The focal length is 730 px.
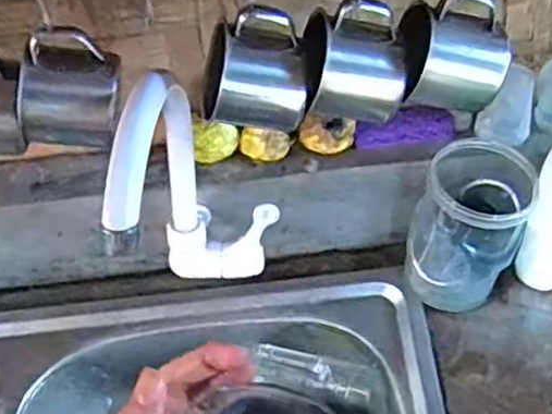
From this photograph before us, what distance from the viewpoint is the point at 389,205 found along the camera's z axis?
0.742 metres

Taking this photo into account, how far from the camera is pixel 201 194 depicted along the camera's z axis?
72.2 centimetres

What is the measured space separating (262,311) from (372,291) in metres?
0.116

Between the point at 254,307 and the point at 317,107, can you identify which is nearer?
the point at 317,107

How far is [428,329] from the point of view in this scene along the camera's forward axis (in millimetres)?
707

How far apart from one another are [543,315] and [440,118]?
21.9 cm

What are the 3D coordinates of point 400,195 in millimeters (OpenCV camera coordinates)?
(125, -11, 731)

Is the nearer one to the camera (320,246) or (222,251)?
(222,251)

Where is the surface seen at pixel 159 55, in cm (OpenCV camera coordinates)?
(-10.8, -14.1, 69.1)

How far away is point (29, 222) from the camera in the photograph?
76.1 cm

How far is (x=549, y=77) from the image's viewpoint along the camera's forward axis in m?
0.683

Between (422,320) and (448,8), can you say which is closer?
(448,8)

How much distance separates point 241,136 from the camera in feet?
2.336

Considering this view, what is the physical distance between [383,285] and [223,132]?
223mm

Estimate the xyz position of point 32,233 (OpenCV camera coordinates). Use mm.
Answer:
(-254, 28, 772)

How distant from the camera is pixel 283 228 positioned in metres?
0.761

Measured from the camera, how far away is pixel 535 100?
700 millimetres

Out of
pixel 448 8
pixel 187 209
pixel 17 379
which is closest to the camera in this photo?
pixel 448 8

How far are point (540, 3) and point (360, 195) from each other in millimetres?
243

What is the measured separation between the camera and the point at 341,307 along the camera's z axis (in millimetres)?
739

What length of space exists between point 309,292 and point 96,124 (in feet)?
1.107

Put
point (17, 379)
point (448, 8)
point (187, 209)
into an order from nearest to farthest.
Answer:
point (448, 8) → point (187, 209) → point (17, 379)

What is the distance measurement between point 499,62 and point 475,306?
0.307 meters
